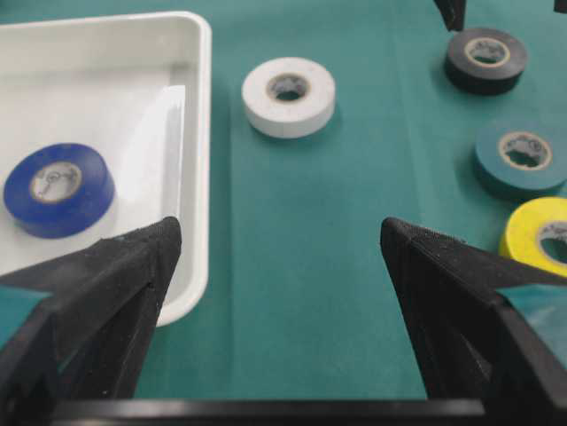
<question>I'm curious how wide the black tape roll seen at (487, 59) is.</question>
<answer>about 0.063 metres</answer>
